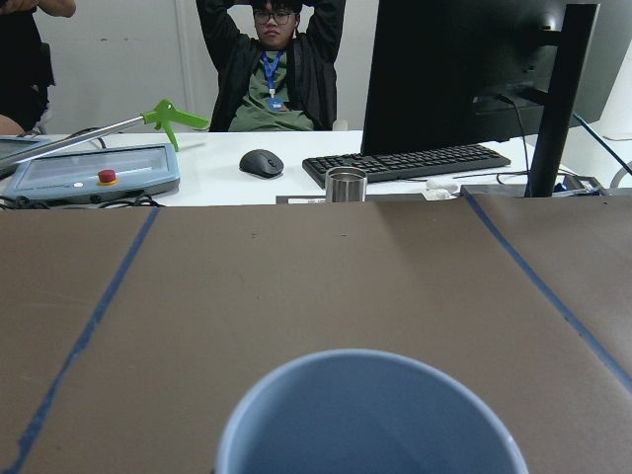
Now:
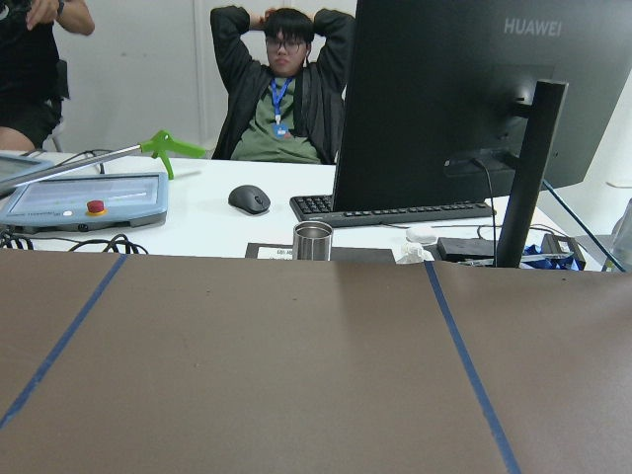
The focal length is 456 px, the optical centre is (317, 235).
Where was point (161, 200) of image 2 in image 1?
[172, 168]
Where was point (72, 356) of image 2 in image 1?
[127, 298]
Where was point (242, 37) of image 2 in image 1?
[228, 10]
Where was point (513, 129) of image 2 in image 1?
[540, 61]
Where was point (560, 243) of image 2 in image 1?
[582, 182]
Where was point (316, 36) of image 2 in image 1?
[304, 6]
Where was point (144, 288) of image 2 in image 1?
[186, 235]
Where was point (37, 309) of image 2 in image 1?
[77, 260]
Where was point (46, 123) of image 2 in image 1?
[35, 108]
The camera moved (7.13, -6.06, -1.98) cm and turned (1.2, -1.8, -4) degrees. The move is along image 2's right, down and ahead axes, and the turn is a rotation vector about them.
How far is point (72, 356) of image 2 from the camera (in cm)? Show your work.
Match in image 1: (127, 298)
Lens distortion: small
Without the rotation = (127, 298) rotated by (-1.2, 1.8, 4) degrees = (139, 294)
Parallax in x = 139 - 72 = 67 px
Pixels from centre = 139 - 317 = -178 px
Depth = (focal length * move right - pixels from centre * move ahead) / parallax = (456 * 7.13 - (-178) * (-1.98)) / 67 = (3251.28 - 352.44) / 67 = 2898.84 / 67 = 43.3 cm
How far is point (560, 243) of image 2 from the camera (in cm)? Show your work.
Match in image 1: (582, 182)
Lens distortion: small
Without the rotation = (582, 182) rotated by (-1.2, 1.8, 4) degrees = (604, 210)
Parallax in x = 604 - 560 = 44 px
Pixels from centre = 604 - 317 = 287 px
Depth = (focal length * move right - pixels from centre * move ahead) / parallax = (456 * 7.13 - 287 * (-1.98)) / 44 = (3251.28 - (-568.26)) / 44 = 3819.54 / 44 = 86.8 cm
